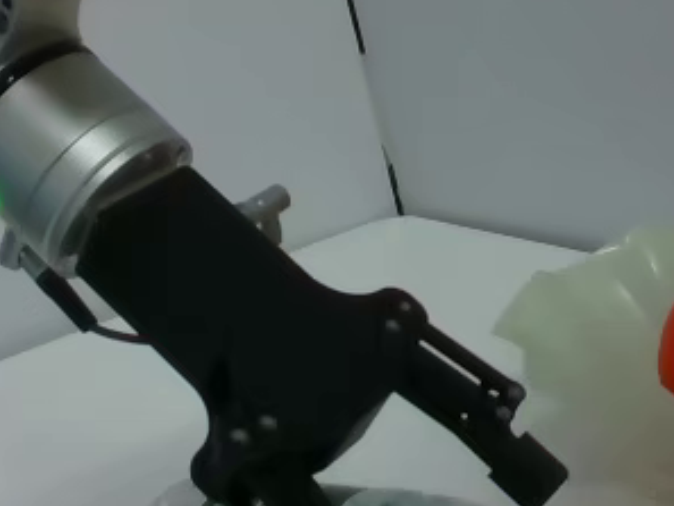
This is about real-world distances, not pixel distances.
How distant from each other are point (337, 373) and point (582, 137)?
1.510 ft

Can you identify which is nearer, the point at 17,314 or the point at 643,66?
the point at 643,66

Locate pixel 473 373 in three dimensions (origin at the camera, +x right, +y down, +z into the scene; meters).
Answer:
(0.038, 0.033, 0.382)

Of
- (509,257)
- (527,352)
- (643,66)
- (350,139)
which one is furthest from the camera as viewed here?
(350,139)

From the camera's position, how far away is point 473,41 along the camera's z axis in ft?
2.781

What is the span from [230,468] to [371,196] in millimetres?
651

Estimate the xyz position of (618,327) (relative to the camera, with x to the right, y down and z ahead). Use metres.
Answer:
(0.123, 0.033, 0.604)

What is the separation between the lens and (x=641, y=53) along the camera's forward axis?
2.355 feet

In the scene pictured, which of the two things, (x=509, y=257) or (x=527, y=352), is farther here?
(x=509, y=257)

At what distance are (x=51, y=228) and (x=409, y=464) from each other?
26.3 cm

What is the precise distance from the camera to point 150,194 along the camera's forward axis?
381 mm

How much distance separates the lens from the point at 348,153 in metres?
0.984

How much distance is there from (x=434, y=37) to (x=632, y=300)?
32.2 centimetres

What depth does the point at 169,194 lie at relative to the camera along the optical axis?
0.382 meters

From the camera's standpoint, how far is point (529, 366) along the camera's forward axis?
21.28 inches

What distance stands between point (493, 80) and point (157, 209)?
49.7 cm

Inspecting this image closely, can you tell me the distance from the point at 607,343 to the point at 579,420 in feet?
0.140

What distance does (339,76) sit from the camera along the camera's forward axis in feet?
3.177

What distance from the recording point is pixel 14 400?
80.8cm

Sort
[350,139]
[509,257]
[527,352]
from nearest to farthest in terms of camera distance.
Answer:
[527,352] < [509,257] < [350,139]

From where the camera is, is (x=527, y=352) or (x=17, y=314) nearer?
(x=527, y=352)

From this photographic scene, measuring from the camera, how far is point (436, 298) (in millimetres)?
802

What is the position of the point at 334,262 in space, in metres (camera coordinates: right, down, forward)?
(-0.002, 0.006, 0.924)
